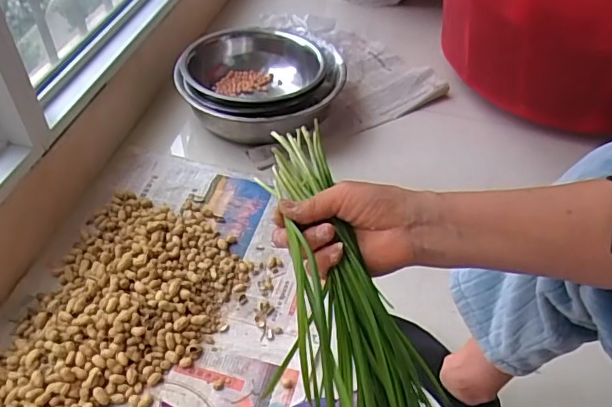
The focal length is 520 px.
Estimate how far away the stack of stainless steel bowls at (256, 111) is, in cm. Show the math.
Endpoints: (174, 83), (345, 83)
Actual size ≈ 37.8 cm
Apparent size = 345 − 174 = 171 px
Distance = focal length × actual size ÷ apparent size = 520 × 37.8 ÷ 171 = 114.9 cm
